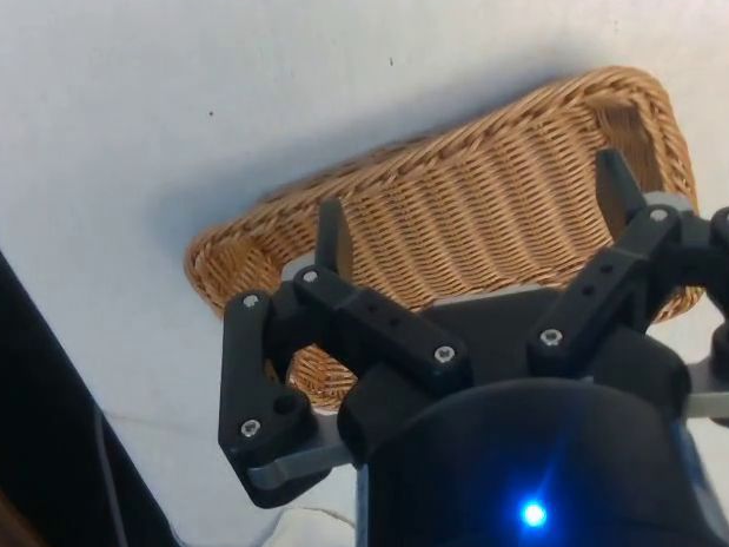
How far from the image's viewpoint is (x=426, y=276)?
0.518 meters

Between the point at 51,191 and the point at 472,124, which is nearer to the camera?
the point at 472,124

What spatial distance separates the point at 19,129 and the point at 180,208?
0.350 feet

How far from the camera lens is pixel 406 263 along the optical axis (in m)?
0.508

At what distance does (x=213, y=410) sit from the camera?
2.156ft

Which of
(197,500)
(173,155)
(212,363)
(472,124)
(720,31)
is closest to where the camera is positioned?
(472,124)

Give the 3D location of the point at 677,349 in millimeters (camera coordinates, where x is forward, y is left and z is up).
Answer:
(599, -261, -63)

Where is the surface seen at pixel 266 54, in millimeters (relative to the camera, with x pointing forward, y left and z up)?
(415, 56, 125)

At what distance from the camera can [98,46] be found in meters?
0.411

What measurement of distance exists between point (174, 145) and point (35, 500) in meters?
0.969

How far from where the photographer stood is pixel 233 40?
0.409 m

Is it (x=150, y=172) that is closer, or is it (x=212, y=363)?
(x=150, y=172)

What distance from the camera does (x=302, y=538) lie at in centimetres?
80.8

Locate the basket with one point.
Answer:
[379,169]

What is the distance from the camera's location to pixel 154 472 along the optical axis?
0.731 meters

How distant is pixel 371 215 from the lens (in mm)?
478

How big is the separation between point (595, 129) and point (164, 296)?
332mm

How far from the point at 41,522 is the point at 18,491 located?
0.070 metres
